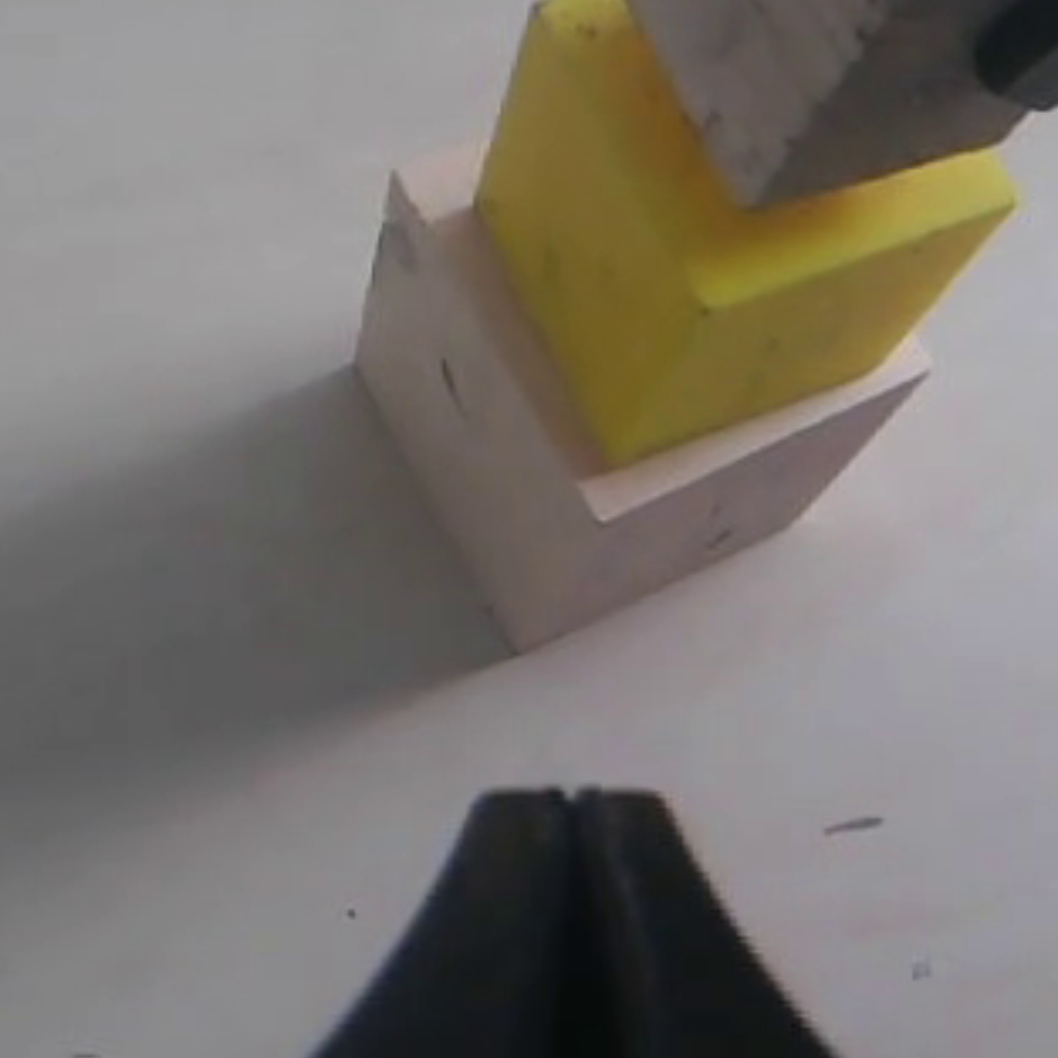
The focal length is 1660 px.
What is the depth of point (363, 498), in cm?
37.4
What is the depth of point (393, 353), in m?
0.36
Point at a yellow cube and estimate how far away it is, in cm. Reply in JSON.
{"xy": [691, 312], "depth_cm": 25.0}
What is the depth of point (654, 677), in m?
0.37
